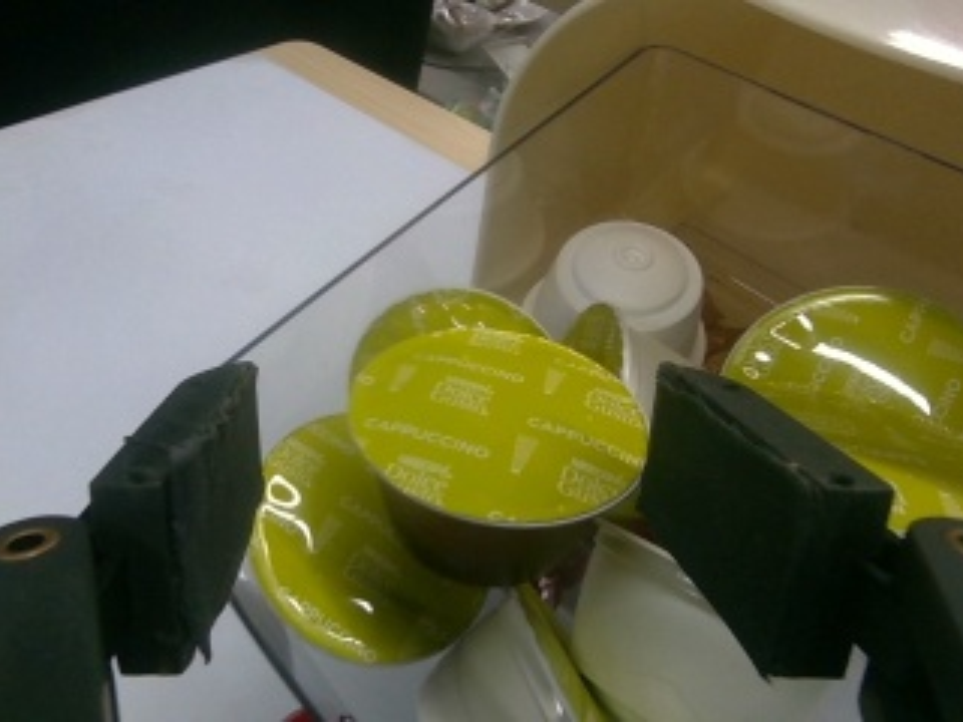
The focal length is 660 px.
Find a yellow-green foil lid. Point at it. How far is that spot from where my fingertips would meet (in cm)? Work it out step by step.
Where the fingertips would meet: pixel (444, 399), depth ≈ 11.2 cm
Yellow-green foil lid: pixel (498, 425), depth ≈ 11.4 cm
Forward = object depth - fingertip depth = 11.4 - 11.2 = 0.2 cm
Right of the fingertips ≈ 0.9 cm
Down from the fingertips ≈ 0.5 cm
Straight-line distance = √(forward² + right² + down²) = √(0.2² + 0.9² + 0.5²) = 1.0 cm
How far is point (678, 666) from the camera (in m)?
0.11
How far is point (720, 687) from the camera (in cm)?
11.1
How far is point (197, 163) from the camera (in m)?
0.43
